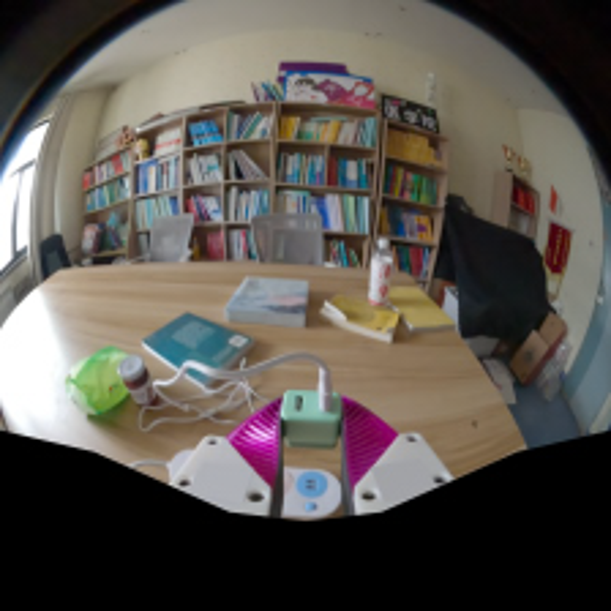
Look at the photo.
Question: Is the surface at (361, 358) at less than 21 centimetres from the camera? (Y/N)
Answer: N

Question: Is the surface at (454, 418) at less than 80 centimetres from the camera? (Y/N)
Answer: Y

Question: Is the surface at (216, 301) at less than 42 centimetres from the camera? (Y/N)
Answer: N

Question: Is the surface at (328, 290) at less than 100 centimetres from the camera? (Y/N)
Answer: Y

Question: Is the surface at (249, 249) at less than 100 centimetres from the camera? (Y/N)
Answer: N

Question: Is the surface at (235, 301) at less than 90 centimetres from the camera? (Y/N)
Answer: Y

